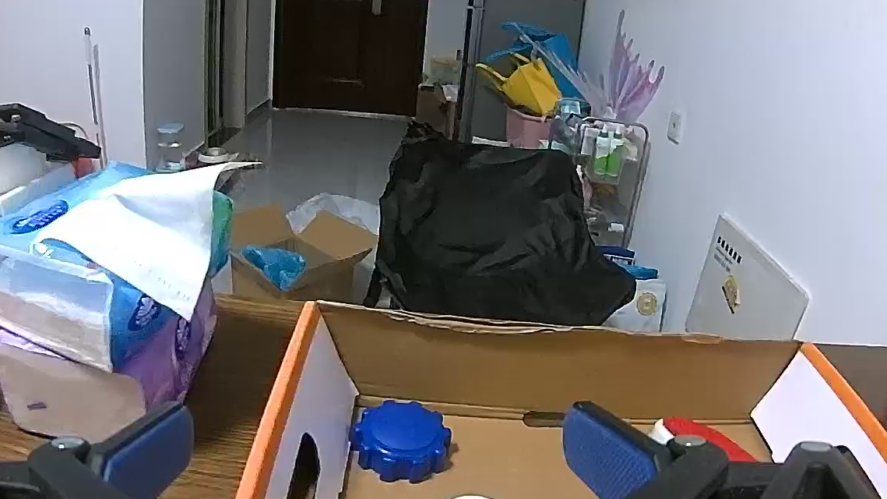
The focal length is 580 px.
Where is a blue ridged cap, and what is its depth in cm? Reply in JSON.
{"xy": [400, 440], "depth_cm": 29.5}
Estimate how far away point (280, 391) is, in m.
0.243
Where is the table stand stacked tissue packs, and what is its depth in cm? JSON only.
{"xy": [103, 290], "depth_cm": 24.2}
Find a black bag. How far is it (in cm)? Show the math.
Location: (492, 235)
Edge pixels: (379, 213), (599, 247)
Size in the image = √((599 - 379)² + (247 - 213)²) = 223 px
Real size ≈ 50.2 cm
Depth = focal length × real size / size in the image = 580 × 50.2 / 223 = 130.6 cm
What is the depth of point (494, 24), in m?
2.544
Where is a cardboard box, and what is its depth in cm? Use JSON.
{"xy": [562, 360], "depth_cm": 32.4}
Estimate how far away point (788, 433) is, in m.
0.294
